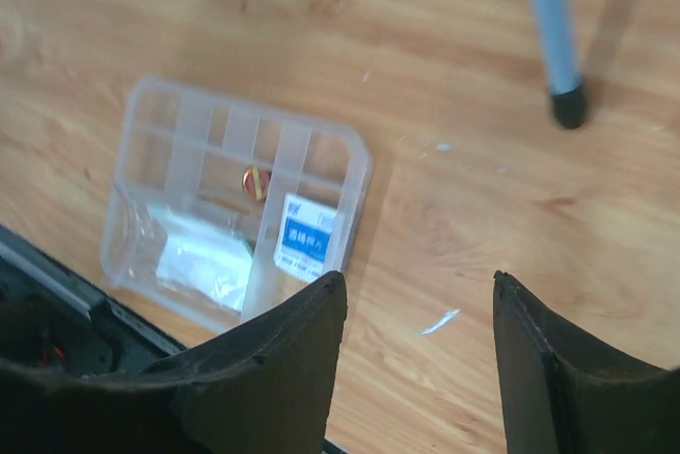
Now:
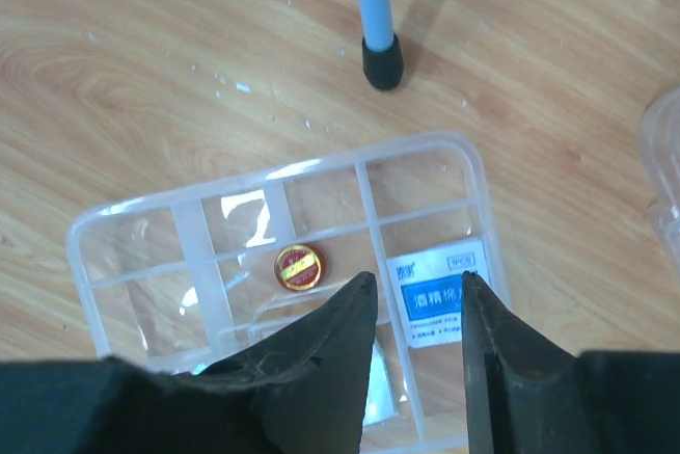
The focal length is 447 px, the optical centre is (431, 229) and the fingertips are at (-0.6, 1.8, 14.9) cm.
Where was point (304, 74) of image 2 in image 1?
[496, 127]
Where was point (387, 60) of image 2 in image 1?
[571, 100]
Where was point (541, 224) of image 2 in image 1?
out of view
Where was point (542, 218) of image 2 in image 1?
out of view
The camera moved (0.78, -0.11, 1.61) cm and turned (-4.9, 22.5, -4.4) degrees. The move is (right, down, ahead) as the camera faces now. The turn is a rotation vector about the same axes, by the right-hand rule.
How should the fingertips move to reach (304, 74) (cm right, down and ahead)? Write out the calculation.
In image 1: (496, 127)
Lens distortion: small
With the camera's turn undone = (496, 127) rotated by (4.9, -22.5, 4.4) degrees = (327, 82)
Disparity in x = 327 − 304 = 23 px
Pixels from centre = 327 − 431 = -104 px
Depth = (focal length × move right − pixels from centre × move ahead) ÷ disparity = (447 × 0.78 − (-104) × 1.61) ÷ 23 = (348.66 − (-167.44)) ÷ 23 = 516.1 ÷ 23 = 22.4 cm
Right of the camera = (x − centre x) × depth ÷ focal length = (304 − 431) × 22.4 ÷ 447 = -6.4 cm
Down from the camera = (y − centre y) × depth ÷ focal length = (74 − 229) × 22.4 ÷ 447 = -7.8 cm
Offset = (right, down, depth) − fingertips = (-6.4, -7.8, 22.4) − (-0.6, 1.8, 14.9) = (-5.8, -9.6, 7.5) cm
Would the fingertips close on that exact spot? no
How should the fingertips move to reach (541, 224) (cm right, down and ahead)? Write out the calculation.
In image 1: out of view, so can't triangulate
Depth by eye ≈ 23.9 cm
Right of the camera = (x − centre x) × depth ÷ focal length = (541 − 431) × 23.9 ÷ 447 = 5.9 cm
Down from the camera = (y − centre y) × depth ÷ focal length = (224 − 229) × 23.9 ÷ 447 = -0.3 cm
Offset = (right, down, depth) − fingertips = (5.9, -0.3, 23.9) − (-0.6, 1.8, 14.9) = (6.5, -2.1, 9.0) cm
Would the fingertips close on that exact spot? no
